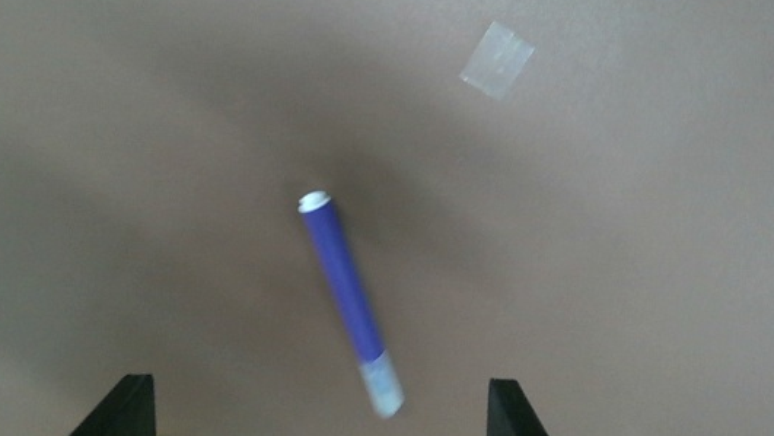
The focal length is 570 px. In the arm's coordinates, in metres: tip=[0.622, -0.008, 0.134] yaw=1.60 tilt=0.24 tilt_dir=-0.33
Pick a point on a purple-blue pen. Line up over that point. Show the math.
Purple-blue pen: at (317, 207)
Where the gripper would land: (360, 217)
Offset right in the image ≈ -0.021 m
Offset up in the image ≈ 0.008 m
Image right, in the arm's axes = (cos(yaw), sin(yaw)) = (cos(1.60), sin(1.60)) = (-0.029, 1.000)
Image up, in the arm's axes = (-sin(yaw), cos(yaw)) = (-1.000, -0.029)
Move = offset right × image right + offset up × image up = -0.021 × (-0.029, 1.000) + 0.008 × (-1.000, -0.029) = (-0.007, -0.021) m
Target = tip + move = (0.622, -0.008) + (-0.007, -0.021) = (0.615, -0.029) m
Length of the move = √((-0.007)² + (-0.021)²) = 0.022 m
Lined up before the move (within 0.02 m)? 0.022 ≥ 0.02, so no
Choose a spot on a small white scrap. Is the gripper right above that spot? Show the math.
Small white scrap: at (502, 54)
Where the gripper would land: (360, 217)
Offset right in the image ≈ 0.068 m
Offset up in the image ≈ 0.082 m
Image right, in the arm's axes = (cos(yaw), sin(yaw)) = (cos(1.60), sin(1.60)) = (-0.029, 1.000)
Image up, in the arm's axes = (-sin(yaw), cos(yaw)) = (-1.000, -0.029)
Move = offset right × image right + offset up × image up = 0.068 × (-0.029, 1.000) + 0.082 × (-1.000, -0.029) = (-0.084, 0.066) m
Target = tip + move = (0.622, -0.008) + (-0.084, 0.066) = (0.538, 0.058) m
Length of the move = √((-0.084)² + 0.066²) = 0.107 m
Lined up (within 0.02 m)? 0.107 ≥ 0.02, so no
